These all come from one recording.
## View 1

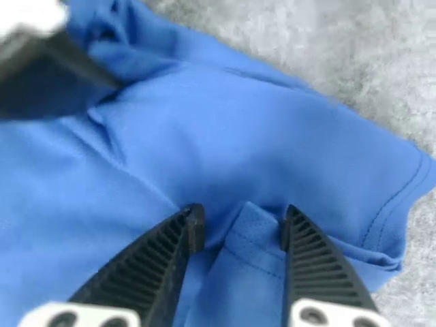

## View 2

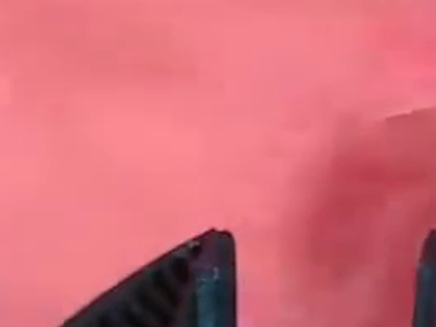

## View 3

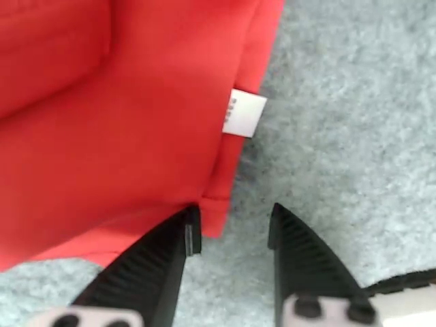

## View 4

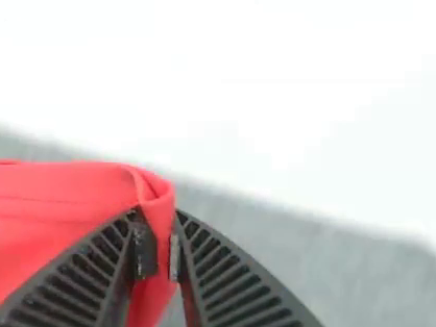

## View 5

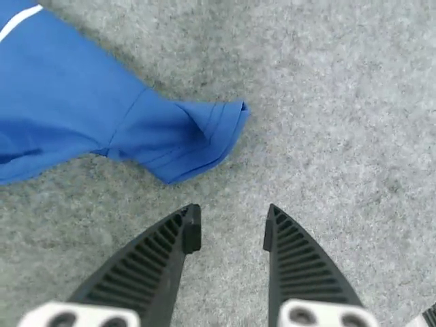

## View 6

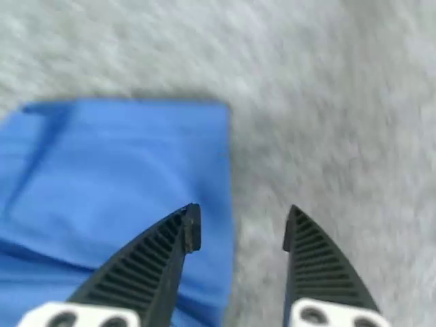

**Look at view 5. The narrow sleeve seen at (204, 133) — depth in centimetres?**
It's 18.1 cm away.

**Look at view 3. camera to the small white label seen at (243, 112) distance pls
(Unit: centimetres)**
About 10.7 cm from the camera.

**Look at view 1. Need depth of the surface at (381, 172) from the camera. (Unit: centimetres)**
Close to 14.0 cm.

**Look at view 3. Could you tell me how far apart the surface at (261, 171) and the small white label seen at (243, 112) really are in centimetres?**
The distance is about 2.7 cm.

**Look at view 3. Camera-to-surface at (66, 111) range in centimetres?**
9.7 cm or so.

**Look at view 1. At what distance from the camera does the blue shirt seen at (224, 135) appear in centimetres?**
It's 12.9 cm away.

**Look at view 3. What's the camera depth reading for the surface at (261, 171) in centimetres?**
12.2 cm or so.

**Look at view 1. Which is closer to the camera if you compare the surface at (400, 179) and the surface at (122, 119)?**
The surface at (122, 119) is closer.

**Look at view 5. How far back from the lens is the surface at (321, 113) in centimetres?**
About 23.9 cm from the camera.

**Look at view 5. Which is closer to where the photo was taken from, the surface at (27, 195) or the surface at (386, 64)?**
The surface at (27, 195), it seems.

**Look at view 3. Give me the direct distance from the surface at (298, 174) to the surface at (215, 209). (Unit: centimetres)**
About 3.7 cm, straight-line.

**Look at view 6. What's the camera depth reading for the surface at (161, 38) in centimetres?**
Close to 13.7 cm.

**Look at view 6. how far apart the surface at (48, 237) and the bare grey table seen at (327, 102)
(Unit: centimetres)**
Roughly 14.9 cm in a straight line.

